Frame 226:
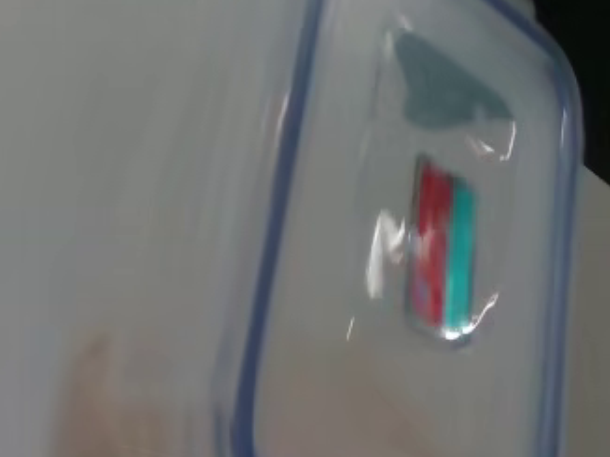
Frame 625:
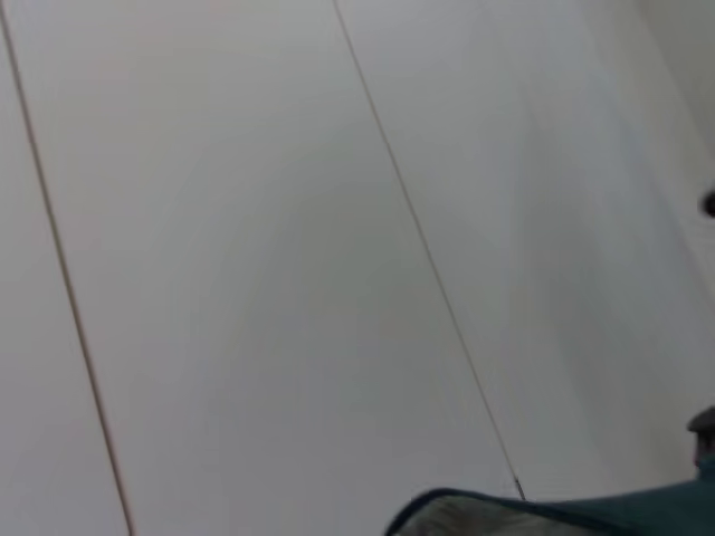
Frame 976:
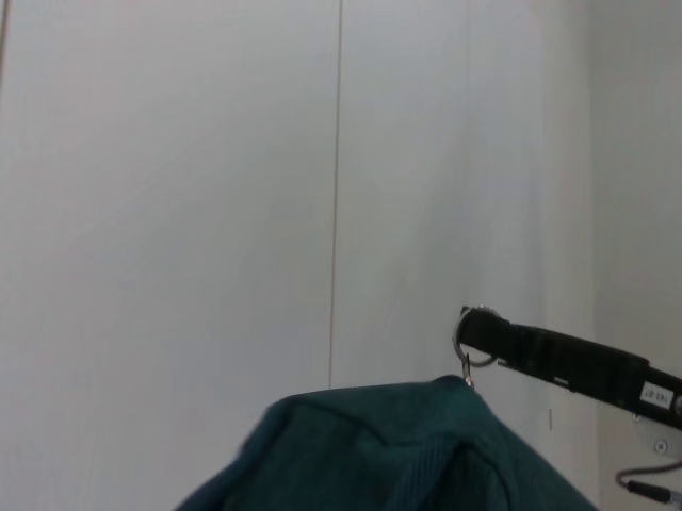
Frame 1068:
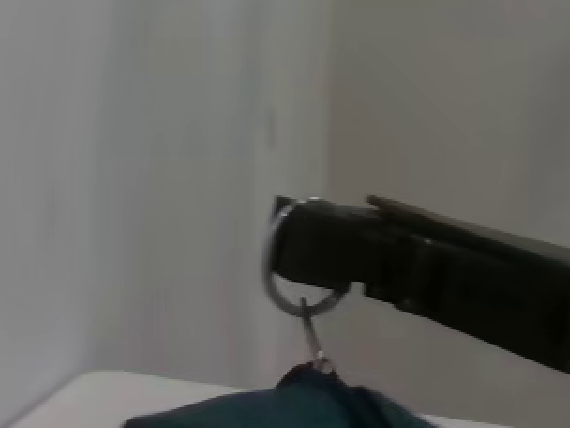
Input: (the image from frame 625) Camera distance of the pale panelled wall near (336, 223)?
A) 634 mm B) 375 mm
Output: A
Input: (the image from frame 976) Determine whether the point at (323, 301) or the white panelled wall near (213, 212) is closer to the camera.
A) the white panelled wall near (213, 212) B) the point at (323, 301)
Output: A
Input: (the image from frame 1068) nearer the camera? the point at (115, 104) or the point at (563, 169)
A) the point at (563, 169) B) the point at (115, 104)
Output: B
